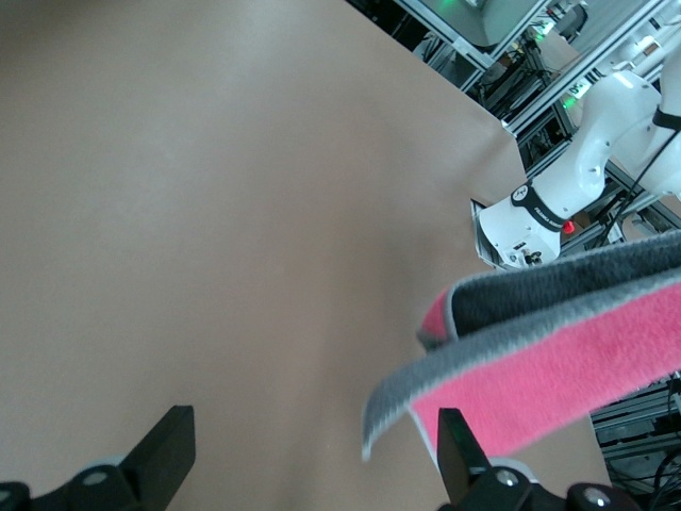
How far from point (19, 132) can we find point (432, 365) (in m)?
0.516

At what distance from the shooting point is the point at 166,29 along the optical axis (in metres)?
0.697

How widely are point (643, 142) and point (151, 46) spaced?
886 mm

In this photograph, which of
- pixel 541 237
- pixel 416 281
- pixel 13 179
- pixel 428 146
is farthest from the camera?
pixel 428 146

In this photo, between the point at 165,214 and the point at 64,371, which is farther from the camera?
the point at 165,214

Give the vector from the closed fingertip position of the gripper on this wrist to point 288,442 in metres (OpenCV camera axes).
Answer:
(-0.049, 0.135, 0.281)

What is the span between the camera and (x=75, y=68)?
54.7cm

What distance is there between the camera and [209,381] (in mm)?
432

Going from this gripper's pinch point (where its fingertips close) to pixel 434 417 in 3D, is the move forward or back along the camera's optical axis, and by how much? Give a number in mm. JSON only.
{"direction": "forward", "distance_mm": 88}

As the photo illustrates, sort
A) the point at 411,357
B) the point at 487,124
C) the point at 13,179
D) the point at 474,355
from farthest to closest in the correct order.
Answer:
the point at 487,124 > the point at 411,357 > the point at 13,179 > the point at 474,355

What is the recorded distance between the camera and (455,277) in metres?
0.783

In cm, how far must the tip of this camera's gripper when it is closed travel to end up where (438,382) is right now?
8.1

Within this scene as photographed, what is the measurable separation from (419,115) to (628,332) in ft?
3.210

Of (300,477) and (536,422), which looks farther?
(300,477)

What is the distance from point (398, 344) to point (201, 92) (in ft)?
1.658

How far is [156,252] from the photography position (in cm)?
47.4

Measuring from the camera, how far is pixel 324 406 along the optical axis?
0.490 m

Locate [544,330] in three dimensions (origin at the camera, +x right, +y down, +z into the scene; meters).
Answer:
(0.102, 0.036, 0.209)

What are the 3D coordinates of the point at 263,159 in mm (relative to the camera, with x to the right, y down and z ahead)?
(-128, -161, 658)

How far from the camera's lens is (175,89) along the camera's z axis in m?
0.631

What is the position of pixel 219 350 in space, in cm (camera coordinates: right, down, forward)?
(-13.7, 10.0, 45.5)

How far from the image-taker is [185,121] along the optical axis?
0.608 m

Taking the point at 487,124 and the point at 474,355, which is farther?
the point at 487,124

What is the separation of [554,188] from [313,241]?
561mm

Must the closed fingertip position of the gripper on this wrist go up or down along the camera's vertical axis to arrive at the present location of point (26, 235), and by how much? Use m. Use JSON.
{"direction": "up", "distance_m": 0.086}

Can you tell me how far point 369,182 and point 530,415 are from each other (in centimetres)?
60.7

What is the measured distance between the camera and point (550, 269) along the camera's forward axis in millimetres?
223
